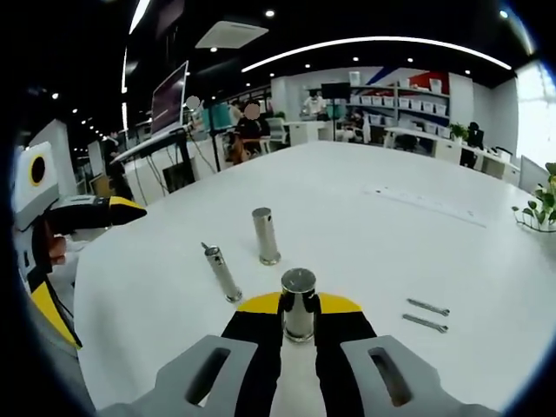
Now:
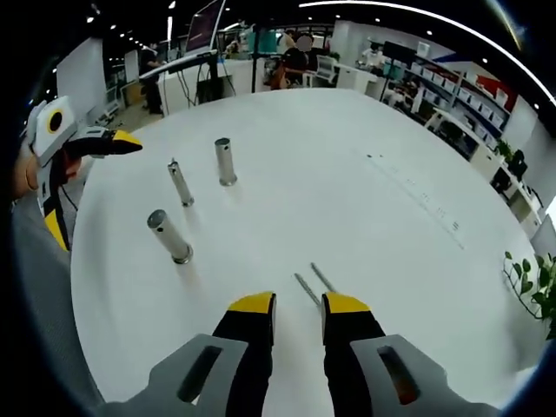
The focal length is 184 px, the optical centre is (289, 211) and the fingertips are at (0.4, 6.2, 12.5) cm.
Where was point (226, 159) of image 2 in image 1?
[268, 232]
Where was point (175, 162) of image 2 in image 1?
[214, 248]
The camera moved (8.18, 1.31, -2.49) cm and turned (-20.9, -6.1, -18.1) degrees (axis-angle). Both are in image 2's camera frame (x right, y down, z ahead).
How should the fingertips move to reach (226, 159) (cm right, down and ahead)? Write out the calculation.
In image 1: (268, 232)
Lens distortion: too large to triangulate
Depth ≈ 21.2 cm
Right of the camera ≈ -7.8 cm
Down from the camera ≈ -6.5 cm
Offset = (right, down, depth) - fingertips = (-7.8, -6.5, 21.2) - (0.4, 6.2, 12.5) = (-8.2, -12.7, 8.7) cm
Would closing now pinch that exact spot? no
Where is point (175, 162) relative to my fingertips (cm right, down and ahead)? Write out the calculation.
In image 1: (214, 248)
Lens distortion: too large to triangulate
Depth ≈ 17.1 cm
Right of the camera ≈ -12.8 cm
Down from the camera ≈ -5.5 cm
Offset = (right, down, depth) - fingertips = (-12.8, -5.5, 17.1) - (0.4, 6.2, 12.5) = (-13.2, -11.7, 4.6) cm
Would closing now pinch that exact spot? no
